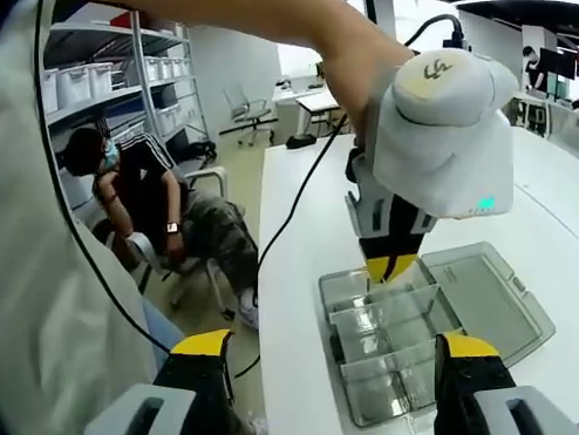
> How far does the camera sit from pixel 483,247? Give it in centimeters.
25.2 centimeters
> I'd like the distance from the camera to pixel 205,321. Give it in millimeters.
1139 millimeters
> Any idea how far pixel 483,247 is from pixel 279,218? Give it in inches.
13.3 inches
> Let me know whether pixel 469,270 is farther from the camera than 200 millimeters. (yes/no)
Yes
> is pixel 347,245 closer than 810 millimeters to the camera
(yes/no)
Yes
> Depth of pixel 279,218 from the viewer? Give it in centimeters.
44.7 centimeters
